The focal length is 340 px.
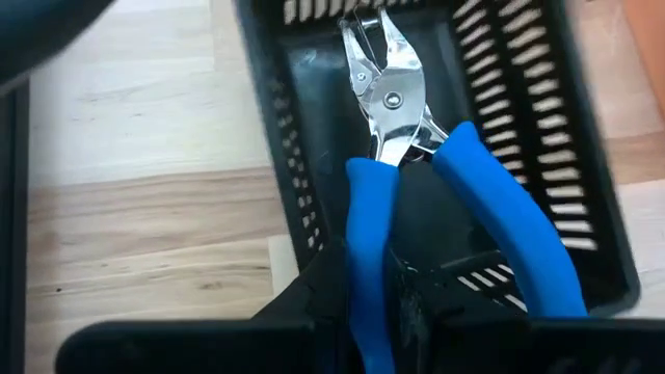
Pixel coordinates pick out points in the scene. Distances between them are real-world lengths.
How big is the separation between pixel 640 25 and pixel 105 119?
313mm

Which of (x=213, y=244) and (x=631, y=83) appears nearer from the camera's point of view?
(x=213, y=244)

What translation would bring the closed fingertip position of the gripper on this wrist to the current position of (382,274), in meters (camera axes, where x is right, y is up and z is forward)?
(0.003, -0.003, -0.021)

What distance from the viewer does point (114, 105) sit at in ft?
0.549

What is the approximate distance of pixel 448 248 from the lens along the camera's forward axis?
17.1 centimetres

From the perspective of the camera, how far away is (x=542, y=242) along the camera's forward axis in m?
0.089

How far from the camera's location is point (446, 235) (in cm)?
17.2

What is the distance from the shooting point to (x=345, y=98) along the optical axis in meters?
0.178

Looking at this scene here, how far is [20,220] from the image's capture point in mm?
149

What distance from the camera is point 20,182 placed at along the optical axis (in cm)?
15.2

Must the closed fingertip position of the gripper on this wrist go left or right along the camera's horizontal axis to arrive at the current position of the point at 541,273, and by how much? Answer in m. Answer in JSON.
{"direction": "right", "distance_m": 0.044}

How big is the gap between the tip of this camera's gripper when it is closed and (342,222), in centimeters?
5.7

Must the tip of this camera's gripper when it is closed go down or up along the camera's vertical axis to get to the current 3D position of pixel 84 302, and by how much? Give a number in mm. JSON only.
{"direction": "down", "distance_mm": 31}

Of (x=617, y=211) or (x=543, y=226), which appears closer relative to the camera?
(x=543, y=226)

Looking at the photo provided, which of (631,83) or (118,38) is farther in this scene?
(631,83)

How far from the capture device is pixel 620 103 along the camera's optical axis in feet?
0.651

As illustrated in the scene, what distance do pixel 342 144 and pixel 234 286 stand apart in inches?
3.39

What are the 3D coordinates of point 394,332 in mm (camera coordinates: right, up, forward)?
(15, -35, 82)

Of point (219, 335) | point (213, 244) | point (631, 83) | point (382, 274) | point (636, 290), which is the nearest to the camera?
point (219, 335)

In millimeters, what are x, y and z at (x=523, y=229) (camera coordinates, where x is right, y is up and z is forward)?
(51, -11, 90)

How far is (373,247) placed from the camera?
0.093 m

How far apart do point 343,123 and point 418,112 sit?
0.235 feet

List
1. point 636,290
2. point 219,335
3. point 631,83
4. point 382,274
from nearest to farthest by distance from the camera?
point 219,335
point 382,274
point 636,290
point 631,83

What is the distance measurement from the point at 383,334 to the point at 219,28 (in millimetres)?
174

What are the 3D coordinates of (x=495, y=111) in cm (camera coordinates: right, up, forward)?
(8.0, 3.9, 16.7)

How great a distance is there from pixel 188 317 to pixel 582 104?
0.189 meters

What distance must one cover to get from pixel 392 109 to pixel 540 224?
0.055m
